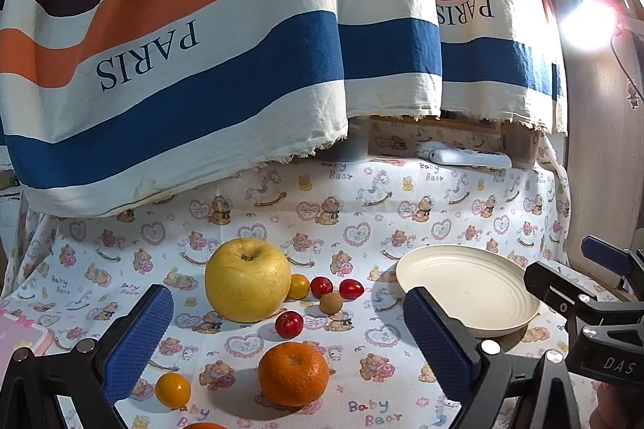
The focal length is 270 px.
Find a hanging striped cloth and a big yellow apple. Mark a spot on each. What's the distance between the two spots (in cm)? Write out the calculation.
Hanging striped cloth: at (198, 67), depth ~ 23.4 cm
Big yellow apple: at (248, 279), depth ~ 23.4 cm
Offset across the image ~ 20.8 cm
Depth offset = 23.4 - 23.4 = 0.0 cm
Total distance = sqrt(offset across the image**2 + depth offset**2) = sqrt(20.8**2 + 0.0**2) = 20.8 cm
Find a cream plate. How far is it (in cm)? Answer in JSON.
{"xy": [466, 289], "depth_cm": 27.2}
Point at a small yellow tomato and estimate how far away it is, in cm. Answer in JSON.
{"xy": [173, 390], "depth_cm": 14.9}
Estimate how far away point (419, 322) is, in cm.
8.8
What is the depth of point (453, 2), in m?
0.276
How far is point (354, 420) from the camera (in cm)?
14.5
